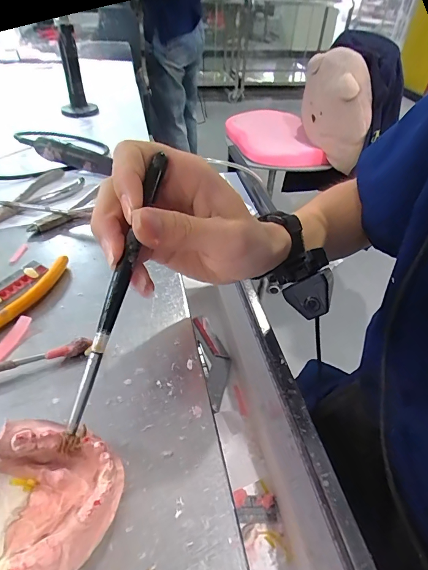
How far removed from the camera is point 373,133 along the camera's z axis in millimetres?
1152

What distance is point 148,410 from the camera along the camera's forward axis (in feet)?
0.718

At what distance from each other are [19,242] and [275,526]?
353mm

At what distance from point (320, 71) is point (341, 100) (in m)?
0.179

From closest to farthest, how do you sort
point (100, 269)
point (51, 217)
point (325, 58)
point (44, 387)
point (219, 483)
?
point (219, 483) < point (44, 387) < point (100, 269) < point (51, 217) < point (325, 58)

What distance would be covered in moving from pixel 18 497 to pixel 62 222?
267mm

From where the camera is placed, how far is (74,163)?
44.9 cm

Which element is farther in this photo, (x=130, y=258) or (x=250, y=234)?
(x=250, y=234)

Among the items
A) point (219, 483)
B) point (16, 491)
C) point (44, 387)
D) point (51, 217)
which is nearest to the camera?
point (16, 491)

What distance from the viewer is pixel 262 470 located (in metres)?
0.354

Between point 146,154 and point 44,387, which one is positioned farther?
point 44,387

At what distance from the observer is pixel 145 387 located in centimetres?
23.0

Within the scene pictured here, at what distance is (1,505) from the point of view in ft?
0.492

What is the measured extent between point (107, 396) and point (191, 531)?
3.48 inches

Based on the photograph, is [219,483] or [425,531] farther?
[425,531]

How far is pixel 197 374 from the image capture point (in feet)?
0.792

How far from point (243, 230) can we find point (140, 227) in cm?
6.2

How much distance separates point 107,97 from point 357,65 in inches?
33.25

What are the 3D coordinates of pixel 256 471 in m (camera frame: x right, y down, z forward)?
(0.041, 0.183, 0.352)

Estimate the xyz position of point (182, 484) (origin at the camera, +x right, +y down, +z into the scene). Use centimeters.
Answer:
(-1.7, 10.5, 18.9)

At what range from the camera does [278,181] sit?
183.3 cm

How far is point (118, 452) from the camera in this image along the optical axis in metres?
0.198

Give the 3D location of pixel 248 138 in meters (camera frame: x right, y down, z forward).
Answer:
(0.134, -0.579, 1.412)
